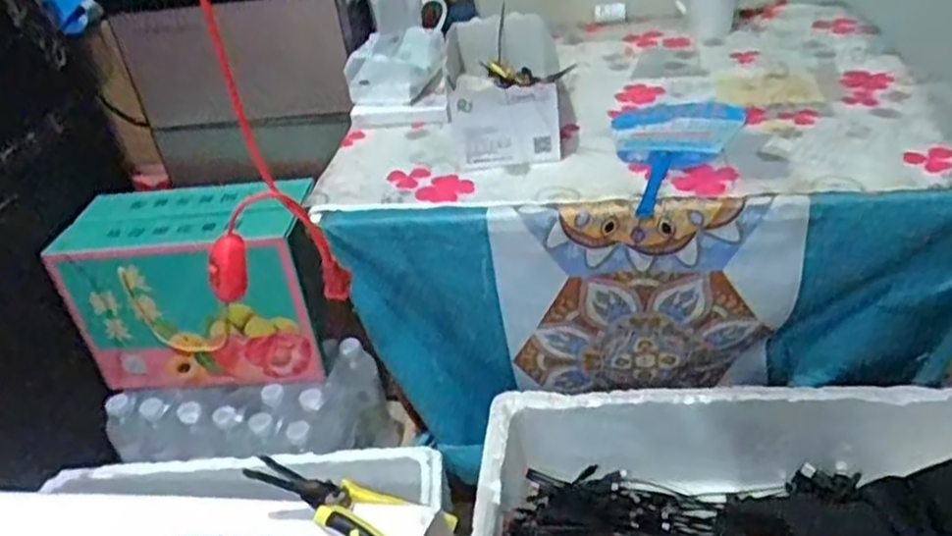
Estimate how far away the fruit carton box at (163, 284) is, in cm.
109.6
